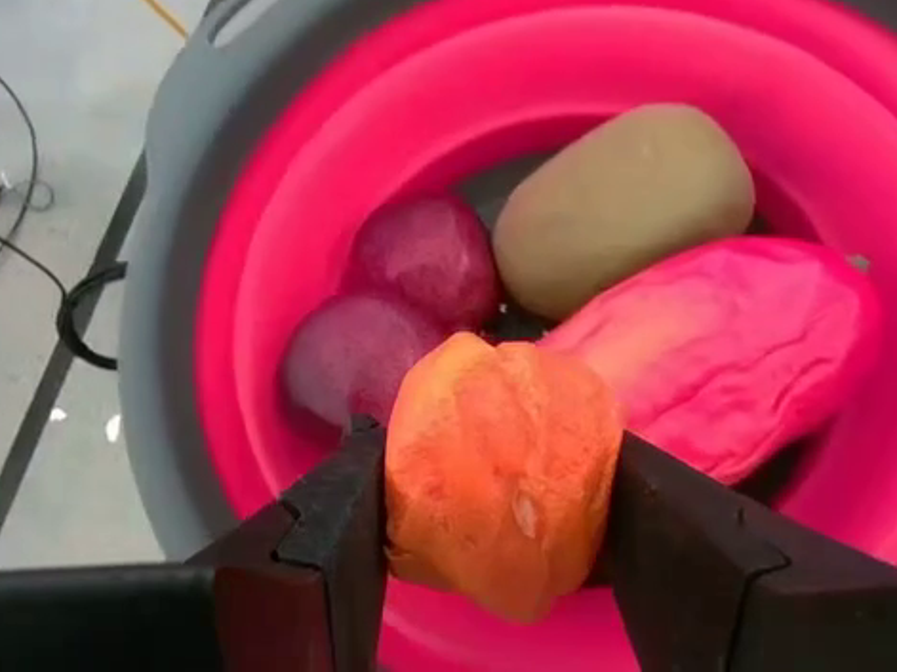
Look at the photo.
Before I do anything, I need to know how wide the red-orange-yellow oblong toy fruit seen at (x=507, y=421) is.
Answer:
Approx. 3.3 cm
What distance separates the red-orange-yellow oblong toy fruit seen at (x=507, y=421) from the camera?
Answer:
Approx. 9.0 cm
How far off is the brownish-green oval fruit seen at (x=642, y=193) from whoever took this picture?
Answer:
Approx. 15.5 cm
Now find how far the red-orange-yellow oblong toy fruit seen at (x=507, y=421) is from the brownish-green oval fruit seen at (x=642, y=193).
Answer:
Approx. 9.1 cm
